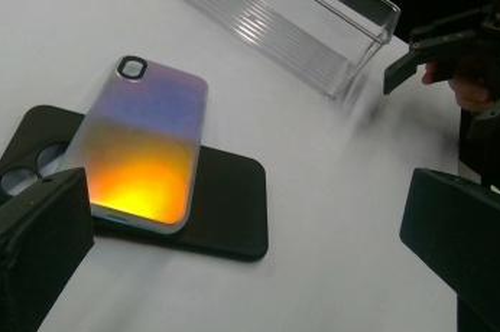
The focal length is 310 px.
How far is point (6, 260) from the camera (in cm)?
5.7
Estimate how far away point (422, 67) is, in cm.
43.2
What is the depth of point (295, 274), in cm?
20.3
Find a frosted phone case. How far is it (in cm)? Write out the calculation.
Location: (135, 146)
Edge pixels: (79, 126), (197, 157)
Span in pixels = √((197 − 79)² + (157 − 126)²) = 122 px
Physical span ≈ 7.3 cm
Depth = focal length × physical span / span in pixels = 310 × 7.3 / 122 = 18.5 cm
